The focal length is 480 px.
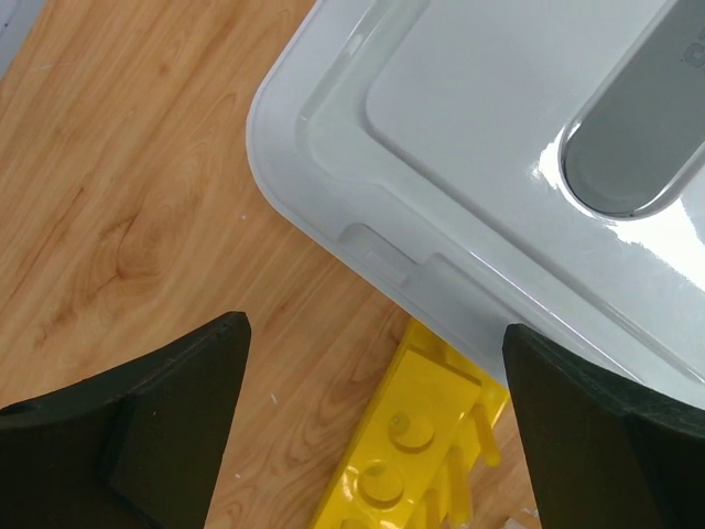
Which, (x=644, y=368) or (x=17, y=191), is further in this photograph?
(x=17, y=191)

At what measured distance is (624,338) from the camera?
13.6cm

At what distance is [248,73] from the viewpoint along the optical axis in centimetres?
31.3

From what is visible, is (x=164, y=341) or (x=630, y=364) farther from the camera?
(x=164, y=341)

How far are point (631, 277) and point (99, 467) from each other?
0.14 meters

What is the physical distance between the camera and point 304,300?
0.32 metres

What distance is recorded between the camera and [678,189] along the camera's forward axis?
0.13 meters

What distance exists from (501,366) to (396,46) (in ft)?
0.35

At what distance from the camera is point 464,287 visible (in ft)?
0.50

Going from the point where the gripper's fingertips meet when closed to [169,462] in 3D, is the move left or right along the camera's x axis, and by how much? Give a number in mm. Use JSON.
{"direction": "left", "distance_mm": 44}

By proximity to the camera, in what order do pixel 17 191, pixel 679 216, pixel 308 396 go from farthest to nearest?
pixel 17 191 → pixel 308 396 → pixel 679 216

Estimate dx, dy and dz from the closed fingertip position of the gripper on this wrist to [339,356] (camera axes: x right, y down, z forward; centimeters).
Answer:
(-1.5, 4.1, 16.8)

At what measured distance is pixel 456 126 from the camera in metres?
0.14

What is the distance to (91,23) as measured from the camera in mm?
331

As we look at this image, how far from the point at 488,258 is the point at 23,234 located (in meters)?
0.35

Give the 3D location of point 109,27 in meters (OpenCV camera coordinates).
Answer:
(-0.164, -0.160, 0.328)

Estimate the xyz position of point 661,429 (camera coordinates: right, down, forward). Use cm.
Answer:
(4.5, 2.4, 6.6)

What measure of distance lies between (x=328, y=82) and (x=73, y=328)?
0.30m

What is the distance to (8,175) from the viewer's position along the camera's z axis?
1.153 feet

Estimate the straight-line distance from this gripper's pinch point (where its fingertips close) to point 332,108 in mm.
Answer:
72

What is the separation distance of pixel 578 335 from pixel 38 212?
1.199 feet

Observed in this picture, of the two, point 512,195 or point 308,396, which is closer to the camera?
point 512,195

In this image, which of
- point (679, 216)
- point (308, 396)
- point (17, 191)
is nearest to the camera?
point (679, 216)

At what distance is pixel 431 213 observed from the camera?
0.15m

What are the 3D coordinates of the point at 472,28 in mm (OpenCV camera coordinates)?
(35, -69, 137)

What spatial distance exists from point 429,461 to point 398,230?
0.402 feet

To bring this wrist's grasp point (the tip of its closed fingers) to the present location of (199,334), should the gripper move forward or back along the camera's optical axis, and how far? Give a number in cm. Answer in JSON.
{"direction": "back", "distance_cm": 2.4}
